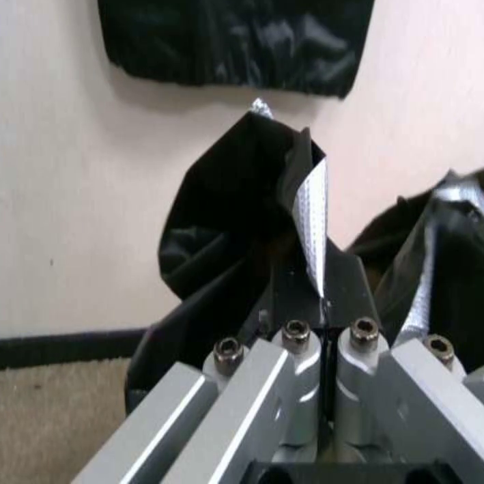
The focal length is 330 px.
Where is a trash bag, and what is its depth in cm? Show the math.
Location: (297, 42)
Opposite edges: (104, 45), (363, 45)
Size in the image = 363 - 104 = 259 px
True size ≈ 29.9 cm
Distance from the camera = focal length * true size / size in the image = 330 * 29.9 / 259 = 38.1 cm
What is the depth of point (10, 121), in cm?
37.7
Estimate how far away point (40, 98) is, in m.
0.375
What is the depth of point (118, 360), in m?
0.599
